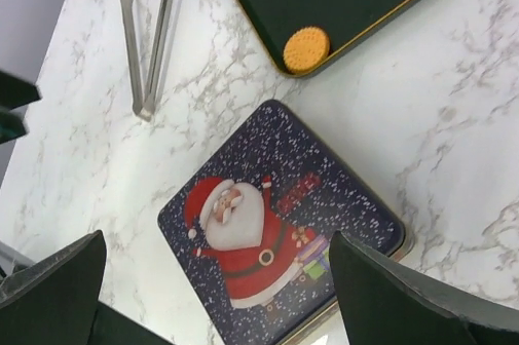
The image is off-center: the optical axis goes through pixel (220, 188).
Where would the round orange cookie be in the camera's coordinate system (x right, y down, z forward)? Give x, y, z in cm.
(8.8, -14.3, 40.3)
